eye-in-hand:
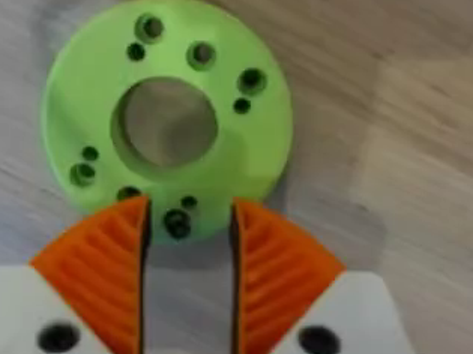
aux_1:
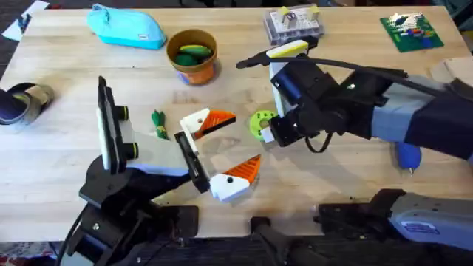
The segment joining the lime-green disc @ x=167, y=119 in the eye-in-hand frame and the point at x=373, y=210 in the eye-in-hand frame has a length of 9.0 cm.
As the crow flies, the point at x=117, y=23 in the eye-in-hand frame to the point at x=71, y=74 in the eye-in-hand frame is 2.5 cm.
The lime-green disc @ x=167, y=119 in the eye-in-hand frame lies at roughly 20.0 cm from the camera.
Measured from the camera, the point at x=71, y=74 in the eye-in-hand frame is 19.2 cm away.
